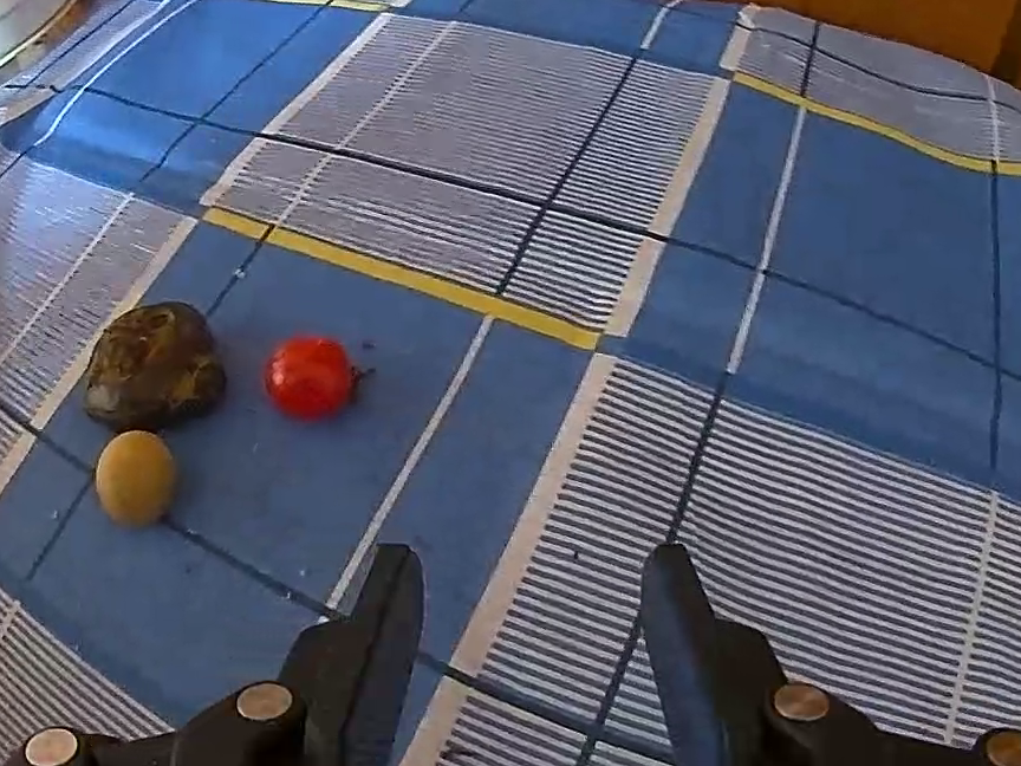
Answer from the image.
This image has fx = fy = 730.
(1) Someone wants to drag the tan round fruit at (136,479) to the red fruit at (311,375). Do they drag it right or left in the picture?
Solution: right
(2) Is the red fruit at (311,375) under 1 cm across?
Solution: no
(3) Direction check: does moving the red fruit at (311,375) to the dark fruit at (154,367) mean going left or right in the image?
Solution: left
